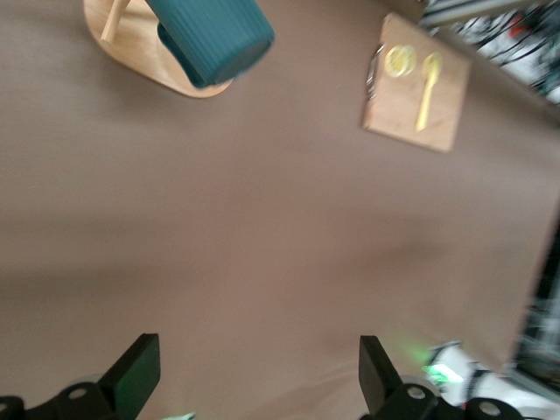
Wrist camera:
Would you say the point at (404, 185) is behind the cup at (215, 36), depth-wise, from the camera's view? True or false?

True.

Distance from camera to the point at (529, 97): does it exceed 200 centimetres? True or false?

False.

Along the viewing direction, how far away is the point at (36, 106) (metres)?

Approximately 0.428 metres.

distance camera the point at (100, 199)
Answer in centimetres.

Approximately 49.2 centimetres.

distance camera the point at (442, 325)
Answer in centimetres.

Approximately 114.7 centimetres.

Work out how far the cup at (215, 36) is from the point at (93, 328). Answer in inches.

Approximately 18.9 inches.

